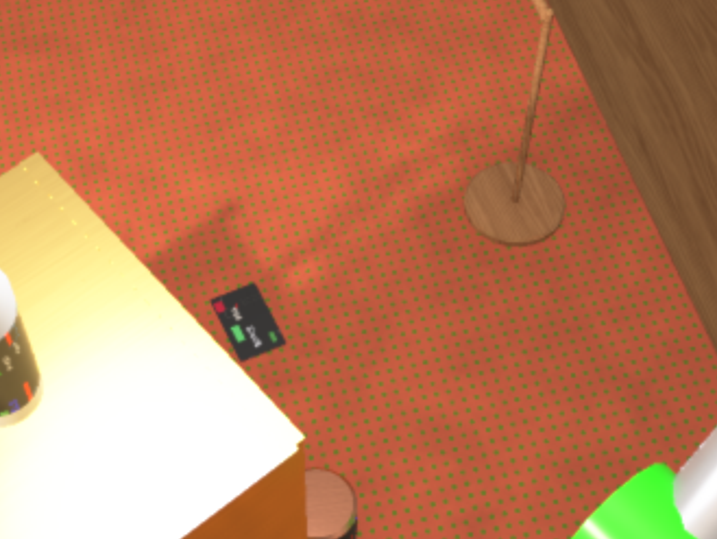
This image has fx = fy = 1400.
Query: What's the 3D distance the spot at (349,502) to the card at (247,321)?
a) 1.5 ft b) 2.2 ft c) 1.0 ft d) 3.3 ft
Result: c) 1.0 ft
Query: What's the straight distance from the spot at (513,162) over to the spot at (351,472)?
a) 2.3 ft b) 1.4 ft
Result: b) 1.4 ft
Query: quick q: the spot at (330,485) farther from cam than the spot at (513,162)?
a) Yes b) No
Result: b) No
